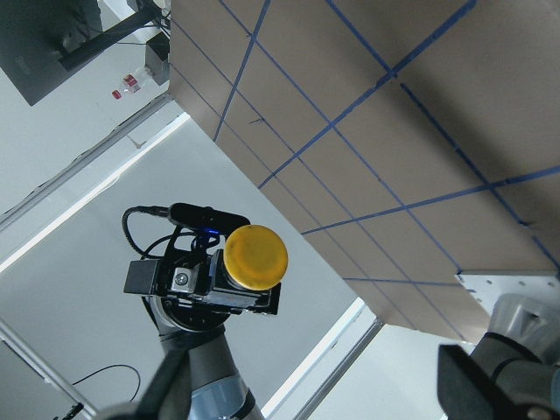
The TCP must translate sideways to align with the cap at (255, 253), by 31 millimetres left.
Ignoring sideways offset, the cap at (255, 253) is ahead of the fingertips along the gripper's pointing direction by 143 millimetres.
